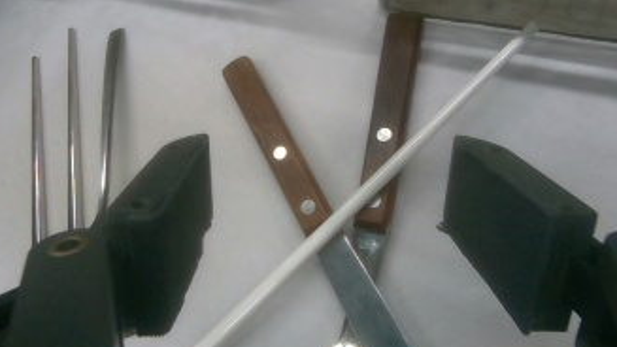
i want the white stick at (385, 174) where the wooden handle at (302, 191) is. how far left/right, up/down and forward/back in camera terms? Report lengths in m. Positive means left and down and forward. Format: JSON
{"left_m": 0.031, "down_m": 0.007, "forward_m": 0.008}
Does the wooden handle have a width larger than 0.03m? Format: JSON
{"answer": false}
